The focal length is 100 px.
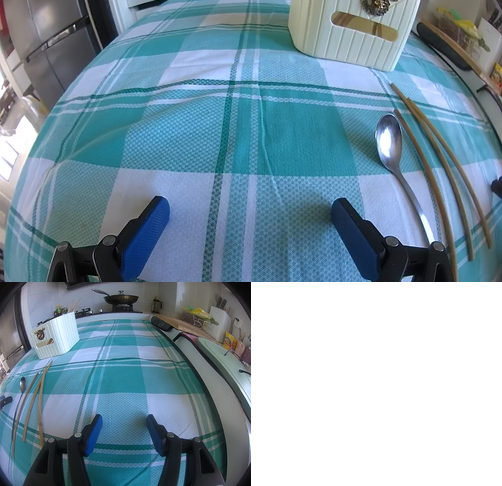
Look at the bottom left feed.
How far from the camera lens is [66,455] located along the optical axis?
86 mm

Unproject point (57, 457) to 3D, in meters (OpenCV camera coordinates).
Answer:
(-0.051, 0.051, 0.047)

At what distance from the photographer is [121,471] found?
80 mm

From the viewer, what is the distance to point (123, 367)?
19.0 cm

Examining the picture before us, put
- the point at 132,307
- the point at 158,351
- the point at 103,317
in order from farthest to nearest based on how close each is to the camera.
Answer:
the point at 132,307 → the point at 103,317 → the point at 158,351

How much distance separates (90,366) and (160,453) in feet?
0.654

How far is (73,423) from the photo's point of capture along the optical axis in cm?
11.7

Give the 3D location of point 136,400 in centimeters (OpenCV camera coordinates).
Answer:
(1.9, 1.5, 14.0)

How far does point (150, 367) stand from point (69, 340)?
263 mm

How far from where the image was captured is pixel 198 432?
98mm

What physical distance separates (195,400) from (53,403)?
0.812ft

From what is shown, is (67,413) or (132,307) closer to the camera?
(67,413)

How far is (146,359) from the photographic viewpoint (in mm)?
206

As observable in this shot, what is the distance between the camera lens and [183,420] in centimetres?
11.5

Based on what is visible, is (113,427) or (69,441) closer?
(69,441)

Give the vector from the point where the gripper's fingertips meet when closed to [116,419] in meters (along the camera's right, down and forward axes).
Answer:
(-0.011, 0.002, -0.006)

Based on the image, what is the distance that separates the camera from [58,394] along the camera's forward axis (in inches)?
5.85

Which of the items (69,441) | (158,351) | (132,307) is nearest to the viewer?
(69,441)

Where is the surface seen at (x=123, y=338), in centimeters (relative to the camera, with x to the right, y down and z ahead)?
(-0.3, -17.7, 29.3)

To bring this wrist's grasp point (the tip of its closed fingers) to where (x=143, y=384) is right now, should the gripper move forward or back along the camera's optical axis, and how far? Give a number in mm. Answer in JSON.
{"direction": "forward", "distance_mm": 31}

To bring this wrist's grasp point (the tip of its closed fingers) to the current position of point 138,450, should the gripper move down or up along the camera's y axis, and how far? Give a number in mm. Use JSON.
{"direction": "down", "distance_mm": 34}

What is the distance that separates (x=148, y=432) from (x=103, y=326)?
21.13 inches

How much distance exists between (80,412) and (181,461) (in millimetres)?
154

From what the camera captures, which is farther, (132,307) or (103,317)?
(132,307)

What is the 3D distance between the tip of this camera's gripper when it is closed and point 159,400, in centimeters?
5.8

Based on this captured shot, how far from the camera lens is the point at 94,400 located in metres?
0.142
